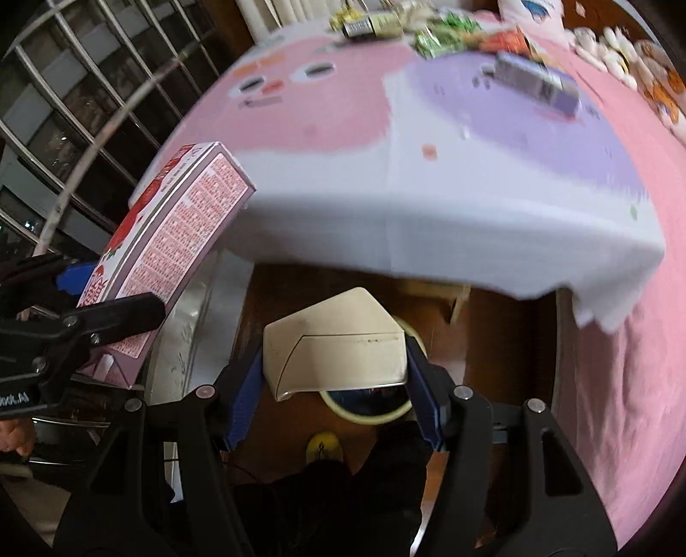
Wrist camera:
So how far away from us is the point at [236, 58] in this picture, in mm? 693 mm
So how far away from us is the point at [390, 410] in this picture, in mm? 512 mm
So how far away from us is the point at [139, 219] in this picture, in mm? 105 mm
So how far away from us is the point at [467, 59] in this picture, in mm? 261 mm
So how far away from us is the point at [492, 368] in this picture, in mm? 679 mm
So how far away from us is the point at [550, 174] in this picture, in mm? 163 mm
